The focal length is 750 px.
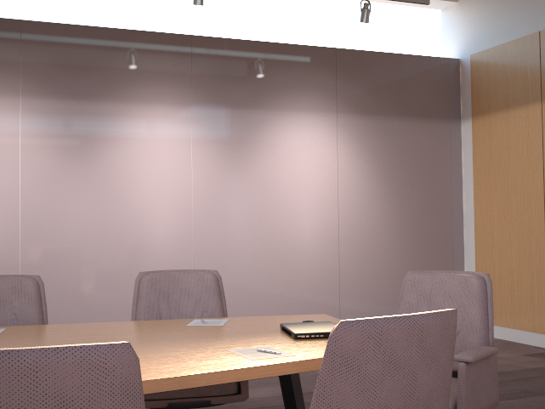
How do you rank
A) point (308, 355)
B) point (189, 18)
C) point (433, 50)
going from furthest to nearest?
point (433, 50), point (189, 18), point (308, 355)

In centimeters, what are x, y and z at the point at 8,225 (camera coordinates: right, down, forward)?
(-228, 18, 655)

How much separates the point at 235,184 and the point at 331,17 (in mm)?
2262

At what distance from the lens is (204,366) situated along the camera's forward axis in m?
2.43

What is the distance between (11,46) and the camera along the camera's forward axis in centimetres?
660

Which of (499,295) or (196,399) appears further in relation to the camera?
(499,295)

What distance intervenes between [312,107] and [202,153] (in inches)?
50.2

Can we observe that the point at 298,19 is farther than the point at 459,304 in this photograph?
Yes

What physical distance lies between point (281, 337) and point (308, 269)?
4.62m

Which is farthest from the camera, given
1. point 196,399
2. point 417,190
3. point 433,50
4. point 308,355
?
point 433,50

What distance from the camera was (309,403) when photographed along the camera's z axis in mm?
5094

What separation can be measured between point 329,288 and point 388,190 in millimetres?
1237

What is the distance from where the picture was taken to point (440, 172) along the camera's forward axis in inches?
325

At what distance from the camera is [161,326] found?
11.2 feet

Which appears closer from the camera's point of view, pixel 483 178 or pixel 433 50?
pixel 483 178

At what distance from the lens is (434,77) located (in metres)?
8.27

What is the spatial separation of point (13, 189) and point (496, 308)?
16.1ft

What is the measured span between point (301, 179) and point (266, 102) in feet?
2.80

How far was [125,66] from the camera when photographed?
6977 mm

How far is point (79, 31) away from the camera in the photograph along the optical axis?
6.83m

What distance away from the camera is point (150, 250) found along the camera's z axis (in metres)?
7.01

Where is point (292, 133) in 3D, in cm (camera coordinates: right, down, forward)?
(21, -72, 760)

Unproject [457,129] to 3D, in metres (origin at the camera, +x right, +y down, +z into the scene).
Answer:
(2.06, -0.83, 8.36)
